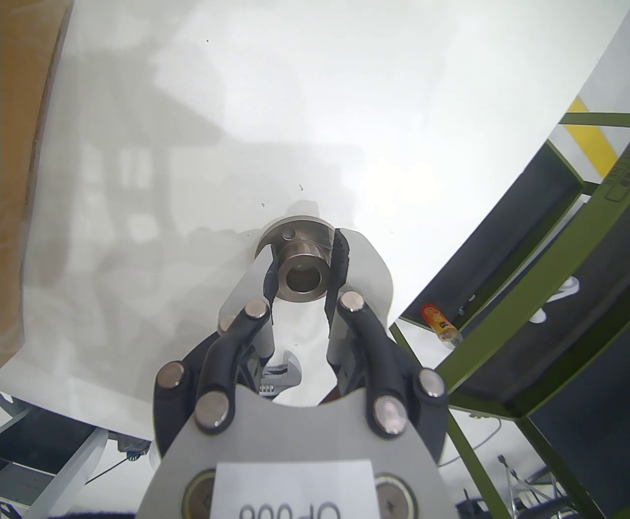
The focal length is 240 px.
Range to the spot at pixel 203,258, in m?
0.142 m
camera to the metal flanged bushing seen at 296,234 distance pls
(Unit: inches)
5.1 in
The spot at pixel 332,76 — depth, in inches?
4.2 in
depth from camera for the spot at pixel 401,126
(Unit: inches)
4.6 in
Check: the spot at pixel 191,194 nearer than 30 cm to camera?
yes
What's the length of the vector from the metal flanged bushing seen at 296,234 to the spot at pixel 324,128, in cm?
5.6 cm
